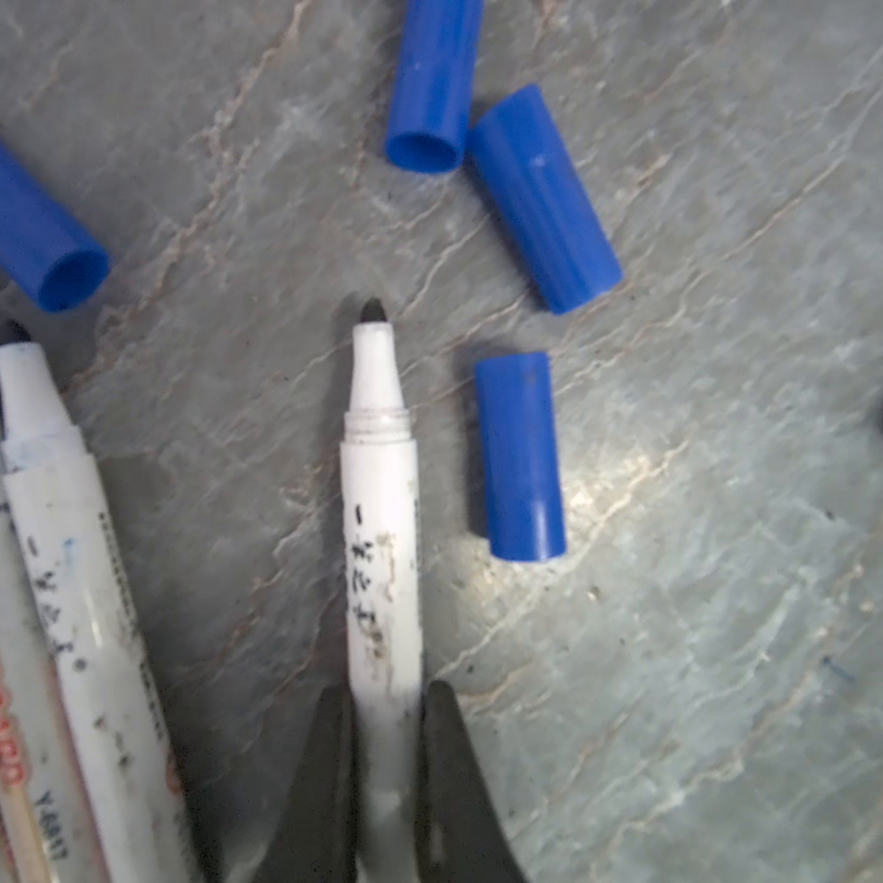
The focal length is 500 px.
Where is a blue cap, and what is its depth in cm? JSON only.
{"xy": [519, 458], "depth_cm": 8.8}
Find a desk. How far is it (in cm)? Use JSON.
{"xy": [767, 650], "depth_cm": 10.5}
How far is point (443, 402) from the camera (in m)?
0.096
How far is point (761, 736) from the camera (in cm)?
10.6
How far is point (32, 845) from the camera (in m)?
0.083
